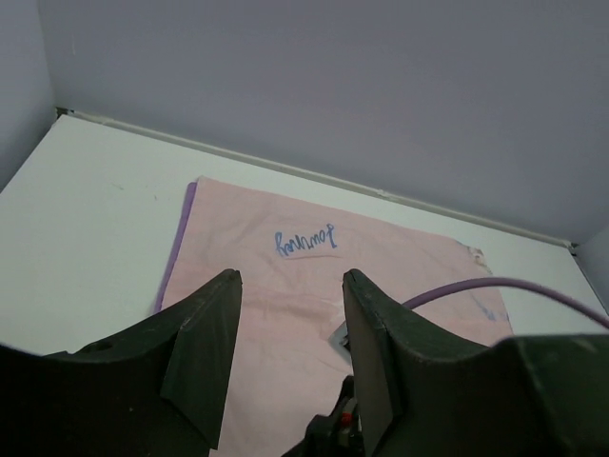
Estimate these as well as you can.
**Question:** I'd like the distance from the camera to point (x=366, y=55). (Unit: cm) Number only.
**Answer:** 57.4

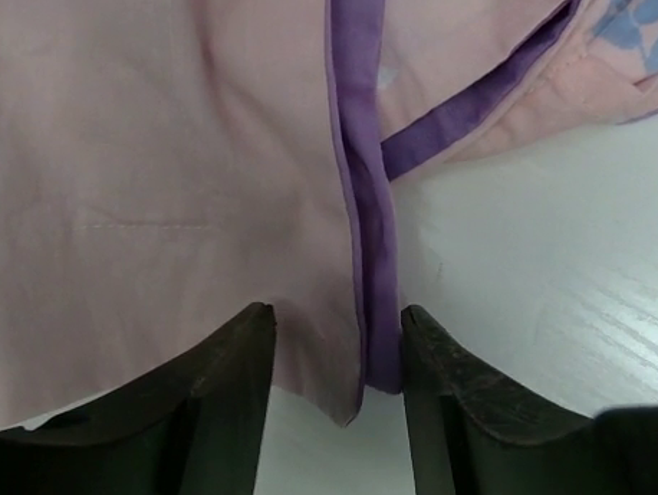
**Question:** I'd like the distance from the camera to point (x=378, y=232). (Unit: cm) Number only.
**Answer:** 12.9

